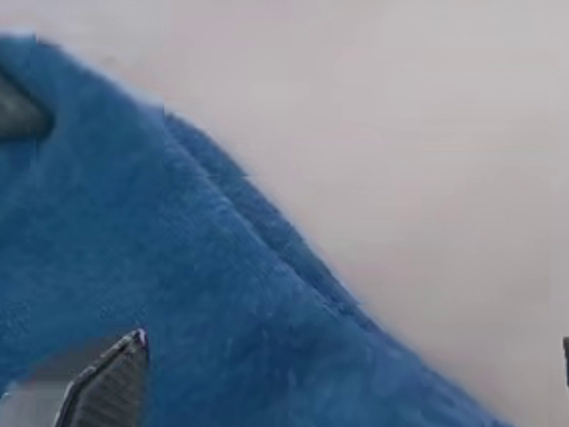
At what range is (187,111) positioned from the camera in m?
0.221

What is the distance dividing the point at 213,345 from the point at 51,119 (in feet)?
0.231

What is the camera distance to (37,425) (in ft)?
0.233

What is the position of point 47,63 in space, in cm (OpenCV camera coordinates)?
(-5.6, -3.6, 18.9)

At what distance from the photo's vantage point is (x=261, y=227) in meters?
0.175

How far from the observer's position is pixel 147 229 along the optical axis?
0.567 ft

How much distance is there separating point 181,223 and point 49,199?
1.25 inches

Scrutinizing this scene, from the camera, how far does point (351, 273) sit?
18.8cm

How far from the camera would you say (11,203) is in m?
0.179

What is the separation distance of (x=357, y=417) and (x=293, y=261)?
46 mm

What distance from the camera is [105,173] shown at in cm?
18.0

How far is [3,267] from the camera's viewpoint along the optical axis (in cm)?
17.1

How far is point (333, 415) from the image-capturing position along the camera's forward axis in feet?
0.451

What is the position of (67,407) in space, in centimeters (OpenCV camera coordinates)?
(-2.1, 1.9, 7.4)

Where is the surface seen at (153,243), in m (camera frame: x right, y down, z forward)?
(-0.029, 0.007, 0.171)

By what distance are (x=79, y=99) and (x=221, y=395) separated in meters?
0.081
